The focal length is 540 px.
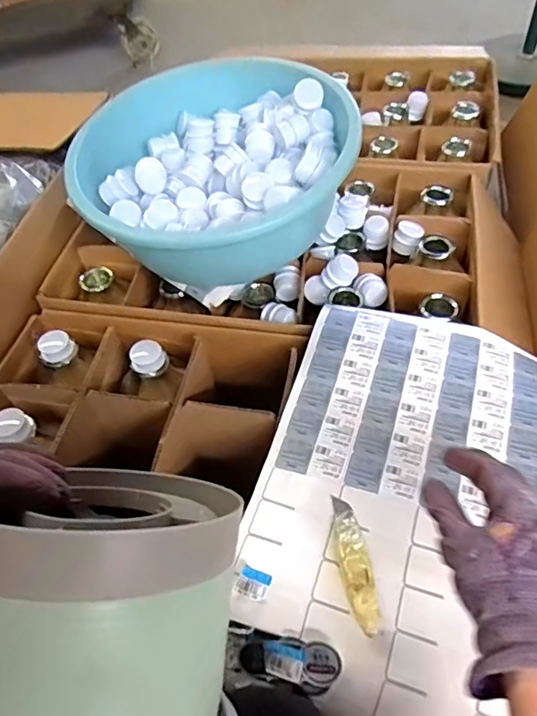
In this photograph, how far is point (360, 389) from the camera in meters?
0.594

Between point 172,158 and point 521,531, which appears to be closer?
point 521,531

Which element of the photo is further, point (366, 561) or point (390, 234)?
point (390, 234)

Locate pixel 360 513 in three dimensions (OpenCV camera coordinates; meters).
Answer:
(0.087, 0.147, 0.509)

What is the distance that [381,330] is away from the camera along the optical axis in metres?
0.636

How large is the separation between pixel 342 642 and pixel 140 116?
0.694 meters

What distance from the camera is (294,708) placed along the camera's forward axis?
1.187 feet

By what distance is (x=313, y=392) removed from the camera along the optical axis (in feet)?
1.959

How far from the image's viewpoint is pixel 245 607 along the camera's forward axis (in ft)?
1.508

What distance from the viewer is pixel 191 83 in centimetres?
76.8

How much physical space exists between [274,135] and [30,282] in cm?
38.4

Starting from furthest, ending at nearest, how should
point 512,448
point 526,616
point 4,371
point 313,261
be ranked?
1. point 313,261
2. point 4,371
3. point 512,448
4. point 526,616

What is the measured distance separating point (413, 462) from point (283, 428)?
13.7 centimetres

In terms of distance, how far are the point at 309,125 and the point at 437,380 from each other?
0.361 meters

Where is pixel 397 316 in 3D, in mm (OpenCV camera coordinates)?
(158, -51, 659)

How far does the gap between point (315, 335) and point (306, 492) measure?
0.648 feet

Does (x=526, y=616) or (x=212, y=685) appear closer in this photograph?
(x=212, y=685)

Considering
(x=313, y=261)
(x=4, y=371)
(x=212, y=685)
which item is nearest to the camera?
(x=212, y=685)

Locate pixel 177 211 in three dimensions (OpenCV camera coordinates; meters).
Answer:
(-0.111, -0.179, 0.655)

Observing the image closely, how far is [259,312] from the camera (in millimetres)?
705

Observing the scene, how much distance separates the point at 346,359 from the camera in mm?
614

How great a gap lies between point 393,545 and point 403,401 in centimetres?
15.6

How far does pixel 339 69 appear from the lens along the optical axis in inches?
43.33
